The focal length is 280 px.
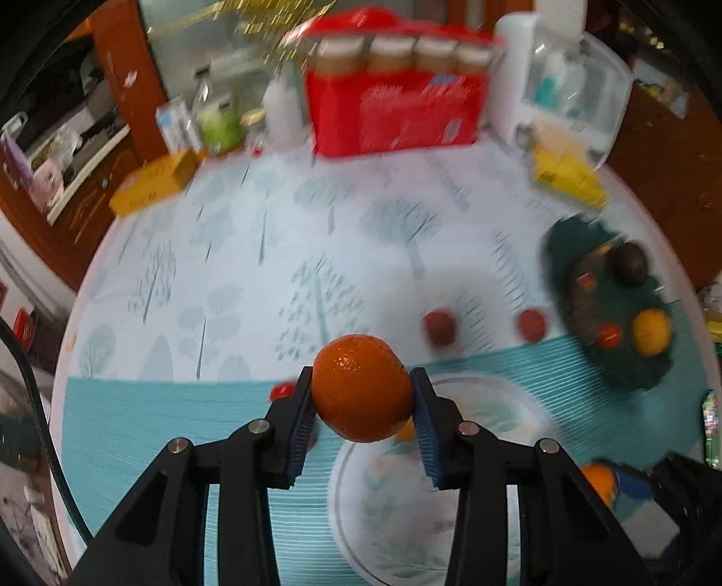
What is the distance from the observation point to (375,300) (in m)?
0.256

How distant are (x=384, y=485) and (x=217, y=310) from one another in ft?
0.738

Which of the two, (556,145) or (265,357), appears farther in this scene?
(556,145)

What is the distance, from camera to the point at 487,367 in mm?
216

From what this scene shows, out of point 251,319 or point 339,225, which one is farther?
point 339,225

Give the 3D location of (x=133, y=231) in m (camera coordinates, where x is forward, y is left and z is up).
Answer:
(0.352, 0.392, 0.128)

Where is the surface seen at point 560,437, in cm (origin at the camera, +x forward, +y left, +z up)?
(17.5, -17.7, -11.7)

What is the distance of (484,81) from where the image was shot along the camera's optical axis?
0.931ft

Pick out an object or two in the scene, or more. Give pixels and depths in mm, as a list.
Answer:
- tabletop (252, 234): 312 mm
- white plate (492, 405): 199 mm

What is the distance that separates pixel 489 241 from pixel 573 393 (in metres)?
0.190

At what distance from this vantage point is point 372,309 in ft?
0.824

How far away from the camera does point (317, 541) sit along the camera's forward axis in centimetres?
15.2

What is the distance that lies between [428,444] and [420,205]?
297 millimetres

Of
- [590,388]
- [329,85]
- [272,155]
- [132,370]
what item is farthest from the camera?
[272,155]

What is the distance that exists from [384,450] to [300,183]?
0.344 meters

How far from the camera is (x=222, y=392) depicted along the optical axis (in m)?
0.216

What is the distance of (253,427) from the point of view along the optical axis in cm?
7.4

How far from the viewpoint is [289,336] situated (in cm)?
24.1
